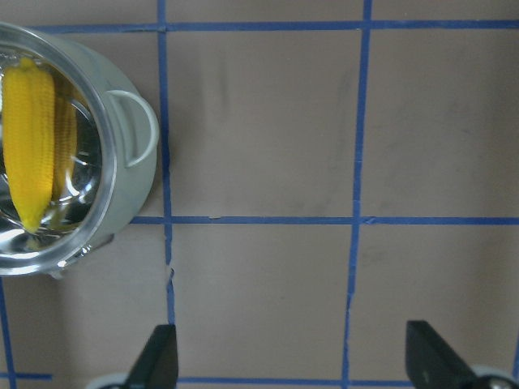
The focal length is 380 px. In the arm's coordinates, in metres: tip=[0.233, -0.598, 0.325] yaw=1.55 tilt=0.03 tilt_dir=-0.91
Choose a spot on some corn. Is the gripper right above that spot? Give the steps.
Corn: at (27, 88)
Spot straight below the gripper: (278, 210)
Error right in the image ≈ -0.249 m
Error up in the image ≈ 0.142 m
Image right, in the arm's axes = (cos(yaw), sin(yaw)) = (cos(1.55), sin(1.55)) = (0.021, 1.000)
Image up, in the arm's axes = (-sin(yaw), cos(yaw)) = (-1.000, 0.021)
Move = error right · image right + error up · image up = -0.249 · (0.021, 1.000) + 0.142 · (-1.000, 0.021) = (-0.147, -0.246) m
Goal = tip + move = (0.233, -0.598) + (-0.147, -0.246) = (0.086, -0.844) m
Distance to move = √((-0.147)² + (-0.246)²) = 0.287 m
Lined up (within 0.02 m)? 0.287 ≥ 0.02, so no
